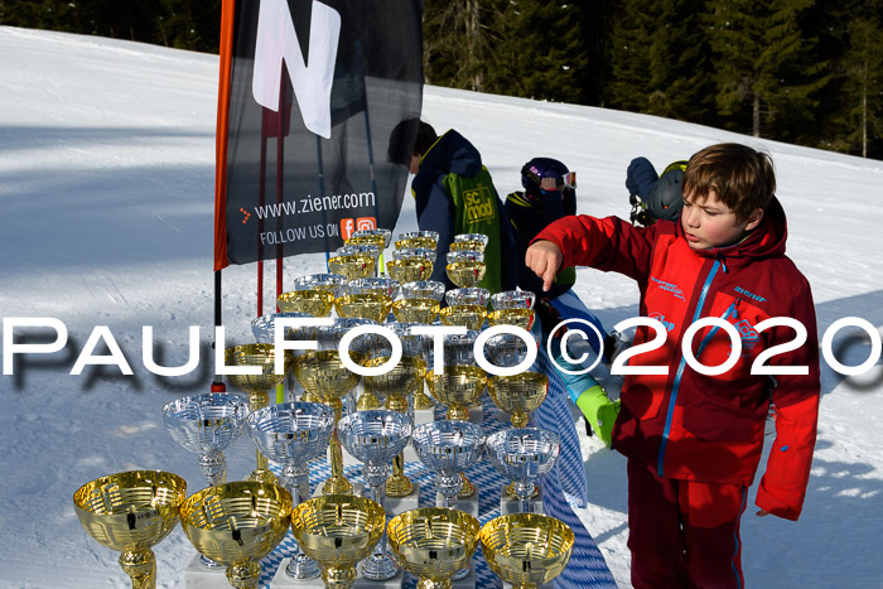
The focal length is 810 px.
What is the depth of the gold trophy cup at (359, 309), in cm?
221.7
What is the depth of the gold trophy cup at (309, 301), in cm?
227.7
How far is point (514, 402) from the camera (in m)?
1.77
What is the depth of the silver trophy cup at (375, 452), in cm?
147.6
